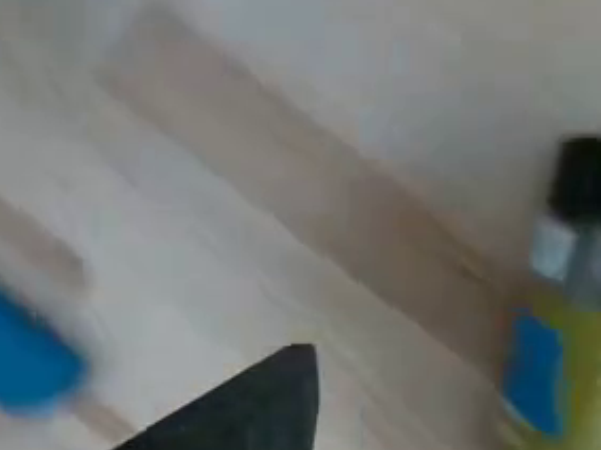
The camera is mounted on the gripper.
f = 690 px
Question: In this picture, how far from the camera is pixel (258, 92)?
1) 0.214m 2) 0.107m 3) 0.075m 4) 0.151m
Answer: 1)

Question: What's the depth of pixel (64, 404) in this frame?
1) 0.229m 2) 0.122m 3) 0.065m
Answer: 1)

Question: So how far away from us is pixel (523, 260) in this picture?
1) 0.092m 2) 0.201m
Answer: 2)

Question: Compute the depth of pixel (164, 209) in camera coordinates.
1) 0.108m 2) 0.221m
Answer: 2)

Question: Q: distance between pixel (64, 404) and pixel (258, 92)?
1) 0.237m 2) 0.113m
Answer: 2)

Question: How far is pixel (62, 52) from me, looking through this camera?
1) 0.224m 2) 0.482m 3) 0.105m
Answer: 1)

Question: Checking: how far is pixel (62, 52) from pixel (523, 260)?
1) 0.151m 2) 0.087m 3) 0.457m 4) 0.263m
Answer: 1)

